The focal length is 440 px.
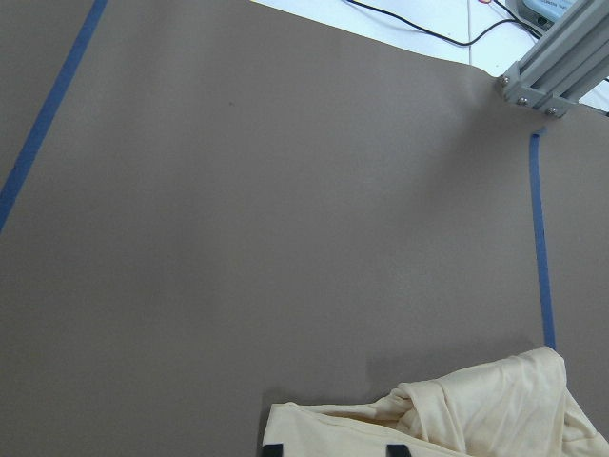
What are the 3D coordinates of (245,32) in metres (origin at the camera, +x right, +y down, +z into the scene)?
(-0.052, -0.172, 0.383)

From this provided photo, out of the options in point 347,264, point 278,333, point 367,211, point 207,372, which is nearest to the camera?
point 207,372

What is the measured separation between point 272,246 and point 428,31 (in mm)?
445

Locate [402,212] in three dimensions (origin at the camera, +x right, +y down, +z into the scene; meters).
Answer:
(0.078, -0.015, 0.353)

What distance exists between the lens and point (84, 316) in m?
0.266

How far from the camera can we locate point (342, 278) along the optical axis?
0.318m

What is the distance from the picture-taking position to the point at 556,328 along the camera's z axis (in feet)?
1.142

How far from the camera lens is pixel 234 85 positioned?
35.9 cm

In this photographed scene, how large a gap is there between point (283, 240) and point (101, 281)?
4.78 inches

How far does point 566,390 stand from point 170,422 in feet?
0.917

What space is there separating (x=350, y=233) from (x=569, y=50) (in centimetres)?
24.4

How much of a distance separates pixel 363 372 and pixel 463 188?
0.183 m

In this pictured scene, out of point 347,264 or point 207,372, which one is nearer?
point 207,372

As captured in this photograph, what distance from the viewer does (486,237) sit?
14.37 inches

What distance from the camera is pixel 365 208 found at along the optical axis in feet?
1.136

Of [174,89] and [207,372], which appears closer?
[207,372]

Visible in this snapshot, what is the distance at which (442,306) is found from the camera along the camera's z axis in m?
0.330

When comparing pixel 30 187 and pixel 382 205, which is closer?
pixel 30 187

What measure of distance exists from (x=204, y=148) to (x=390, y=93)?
178mm

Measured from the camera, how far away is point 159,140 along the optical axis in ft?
1.061

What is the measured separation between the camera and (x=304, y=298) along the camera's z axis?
30.5 centimetres

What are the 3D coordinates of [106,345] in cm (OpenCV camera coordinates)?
(-11.8, 6.8, 26.3)

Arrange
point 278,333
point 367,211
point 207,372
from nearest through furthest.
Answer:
1. point 207,372
2. point 278,333
3. point 367,211
